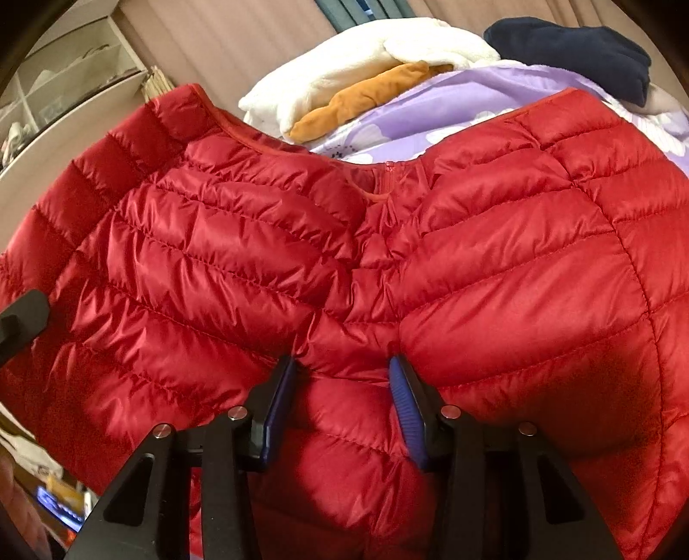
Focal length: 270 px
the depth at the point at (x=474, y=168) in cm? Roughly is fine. Looking through the camera, the point at (x=474, y=168) is about 9 cm away.
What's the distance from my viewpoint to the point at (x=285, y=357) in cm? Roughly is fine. In camera coordinates, the point at (x=285, y=357) has a depth of 11 cm.
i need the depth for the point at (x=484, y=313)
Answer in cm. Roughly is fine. The estimated depth of the point at (x=484, y=313) from the camera is 8 cm.
